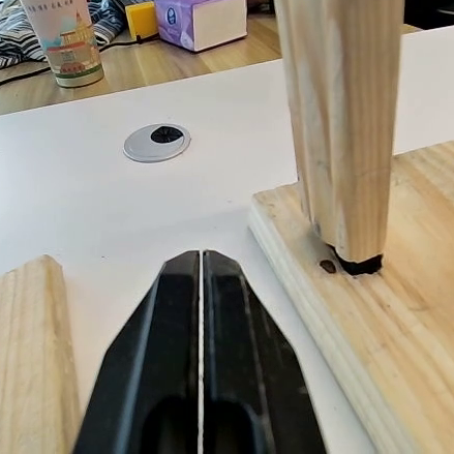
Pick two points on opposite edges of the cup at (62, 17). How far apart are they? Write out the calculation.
Actual size ≈ 6.9 cm
Opposite edges: (31, 25), (88, 11)
Apparent size = sqrt((88 - 31)^2 + (25 - 11)^2) = 59 px
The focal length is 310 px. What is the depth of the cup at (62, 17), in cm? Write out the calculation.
Distance from the camera = focal length * actual size / apparent size = 310 * 6.9 / 59 = 36.3 cm
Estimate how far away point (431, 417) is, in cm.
9.6
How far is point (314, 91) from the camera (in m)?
0.10
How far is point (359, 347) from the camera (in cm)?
11.3
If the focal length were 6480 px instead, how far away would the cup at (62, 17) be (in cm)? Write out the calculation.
Distance from the camera = focal length * actual size / apparent size = 6480 * 6.9 / 59 = 757.8 cm
